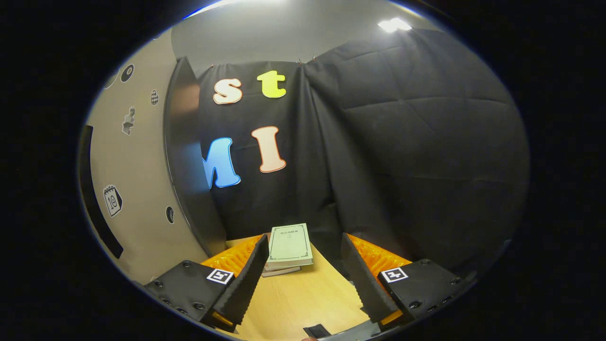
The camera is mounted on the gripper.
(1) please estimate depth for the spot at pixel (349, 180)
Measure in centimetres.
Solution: approx. 72.7 cm
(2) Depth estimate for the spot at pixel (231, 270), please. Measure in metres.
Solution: approx. 0.074 m
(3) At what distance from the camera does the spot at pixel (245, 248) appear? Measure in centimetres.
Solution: approx. 10.8 cm
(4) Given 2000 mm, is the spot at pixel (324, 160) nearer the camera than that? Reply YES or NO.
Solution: YES
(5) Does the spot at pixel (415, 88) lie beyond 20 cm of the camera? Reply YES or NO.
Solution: YES
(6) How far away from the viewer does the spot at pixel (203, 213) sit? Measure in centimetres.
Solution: approx. 40.1 cm
